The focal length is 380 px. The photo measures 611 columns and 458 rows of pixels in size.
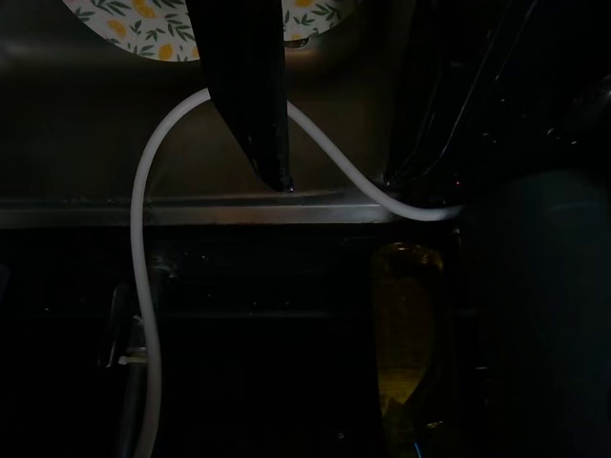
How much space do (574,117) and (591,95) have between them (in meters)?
0.02

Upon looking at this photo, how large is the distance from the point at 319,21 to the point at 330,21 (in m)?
0.01

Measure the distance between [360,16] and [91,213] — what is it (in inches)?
12.81

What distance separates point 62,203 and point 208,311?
0.18m

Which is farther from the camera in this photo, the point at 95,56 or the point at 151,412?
the point at 95,56

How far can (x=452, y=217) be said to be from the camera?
31.5 centimetres

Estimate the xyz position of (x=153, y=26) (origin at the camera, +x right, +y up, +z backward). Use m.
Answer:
(-0.143, 0.198, -0.355)

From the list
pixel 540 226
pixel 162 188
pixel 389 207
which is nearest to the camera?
pixel 540 226

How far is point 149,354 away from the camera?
0.29 meters

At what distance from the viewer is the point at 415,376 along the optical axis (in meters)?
0.35

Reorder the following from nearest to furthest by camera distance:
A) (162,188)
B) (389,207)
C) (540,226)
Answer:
(540,226), (389,207), (162,188)

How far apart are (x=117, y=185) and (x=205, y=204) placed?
0.09m

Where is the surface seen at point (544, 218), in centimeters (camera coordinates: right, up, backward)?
(15.8, 1.2, -24.8)

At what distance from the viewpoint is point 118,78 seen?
404mm

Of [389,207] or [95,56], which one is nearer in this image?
[389,207]

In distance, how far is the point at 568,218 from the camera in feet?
0.79

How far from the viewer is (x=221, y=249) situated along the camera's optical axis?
1.271ft

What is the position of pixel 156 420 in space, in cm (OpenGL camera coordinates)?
(-10.4, -12.9, -26.3)

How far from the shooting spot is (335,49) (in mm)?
380

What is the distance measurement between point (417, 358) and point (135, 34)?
1.330 feet

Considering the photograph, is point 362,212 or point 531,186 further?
point 362,212

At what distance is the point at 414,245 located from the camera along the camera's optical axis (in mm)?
379

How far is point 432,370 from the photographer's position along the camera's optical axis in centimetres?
34.7
